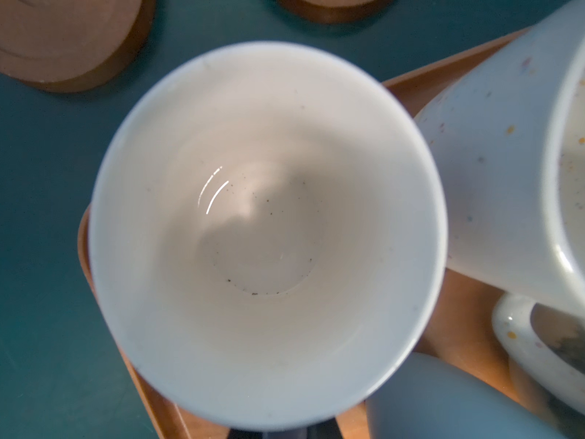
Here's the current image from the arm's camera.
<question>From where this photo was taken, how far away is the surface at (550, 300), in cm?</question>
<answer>about 6.4 cm</answer>
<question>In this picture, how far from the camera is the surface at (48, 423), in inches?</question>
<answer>about 5.7 in</answer>
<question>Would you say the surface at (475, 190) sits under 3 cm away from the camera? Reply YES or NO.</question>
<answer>NO</answer>
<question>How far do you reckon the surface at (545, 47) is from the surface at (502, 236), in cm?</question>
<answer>about 4.3 cm</answer>
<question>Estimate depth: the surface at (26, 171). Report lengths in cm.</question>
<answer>about 13.4 cm</answer>
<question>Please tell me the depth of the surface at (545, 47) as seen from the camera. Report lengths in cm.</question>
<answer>about 6.6 cm</answer>
